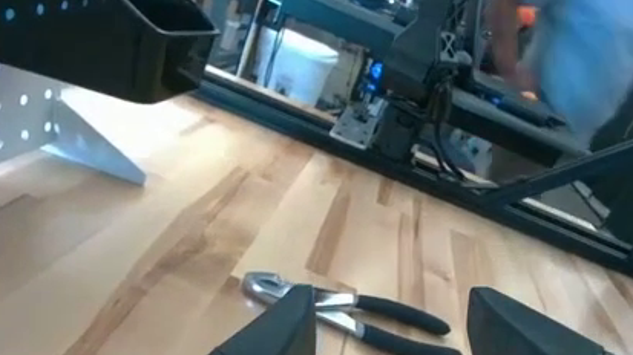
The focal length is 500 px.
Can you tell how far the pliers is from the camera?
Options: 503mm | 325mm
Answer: 325mm
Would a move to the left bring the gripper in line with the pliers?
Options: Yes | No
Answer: Yes
